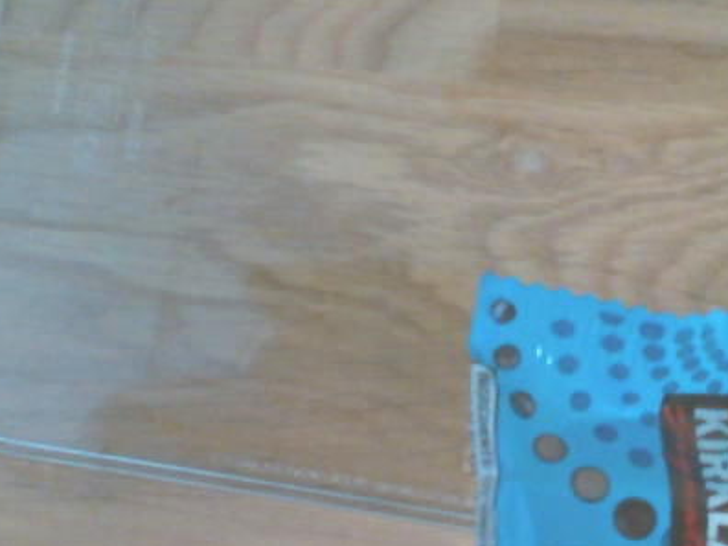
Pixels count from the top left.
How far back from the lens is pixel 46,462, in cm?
Pixel 46,462 sits about 21.9 centimetres away.
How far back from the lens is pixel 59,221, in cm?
Pixel 59,221 sits about 22.1 centimetres away.
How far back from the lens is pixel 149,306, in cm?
Pixel 149,306 sits about 22.2 centimetres away.
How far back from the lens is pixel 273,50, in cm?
Pixel 273,50 sits about 22.6 centimetres away.
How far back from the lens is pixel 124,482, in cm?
Pixel 124,482 sits about 22.0 centimetres away.
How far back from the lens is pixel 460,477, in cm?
Pixel 460,477 sits about 22.7 centimetres away.
